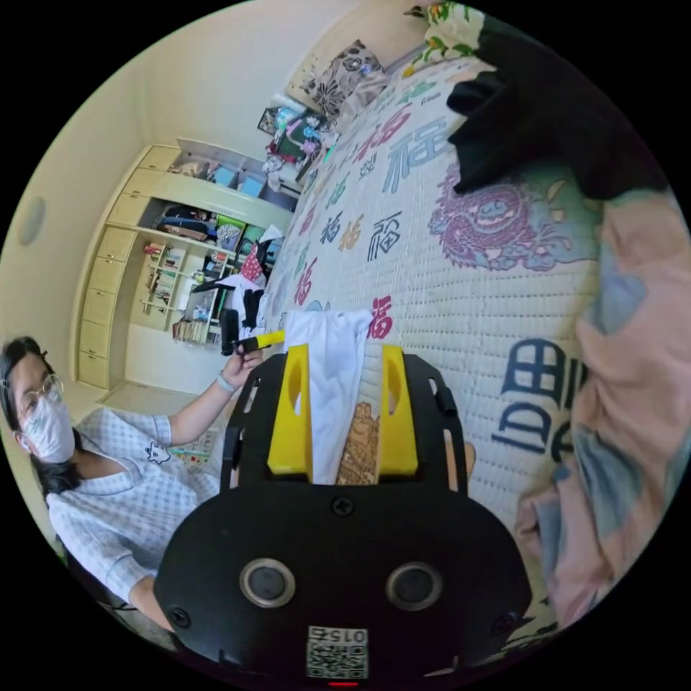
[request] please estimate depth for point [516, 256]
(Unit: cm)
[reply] 10.6cm
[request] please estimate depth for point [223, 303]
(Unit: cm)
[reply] 240.0cm
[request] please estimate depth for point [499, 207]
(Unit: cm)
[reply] 11.5cm
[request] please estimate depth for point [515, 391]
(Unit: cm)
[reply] 10.0cm
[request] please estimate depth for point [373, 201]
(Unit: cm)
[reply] 27.5cm
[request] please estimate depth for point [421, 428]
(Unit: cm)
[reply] 7.1cm
